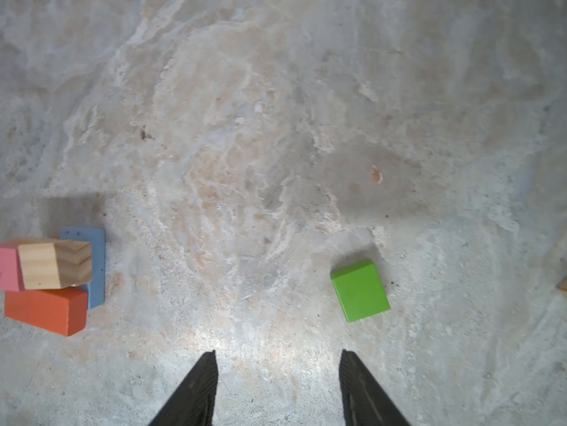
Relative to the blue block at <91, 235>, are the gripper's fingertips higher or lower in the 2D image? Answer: lower
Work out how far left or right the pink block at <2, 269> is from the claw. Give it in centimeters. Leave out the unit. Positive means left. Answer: +19.1
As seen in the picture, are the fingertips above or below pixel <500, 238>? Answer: below
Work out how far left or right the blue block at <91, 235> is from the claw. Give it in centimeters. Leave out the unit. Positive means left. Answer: +14.5
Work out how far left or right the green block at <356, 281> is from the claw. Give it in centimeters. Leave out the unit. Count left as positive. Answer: -5.4
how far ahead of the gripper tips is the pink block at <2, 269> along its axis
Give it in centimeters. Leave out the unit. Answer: 7.8
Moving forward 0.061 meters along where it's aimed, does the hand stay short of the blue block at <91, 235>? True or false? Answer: true
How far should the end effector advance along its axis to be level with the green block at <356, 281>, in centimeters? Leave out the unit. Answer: 6.4
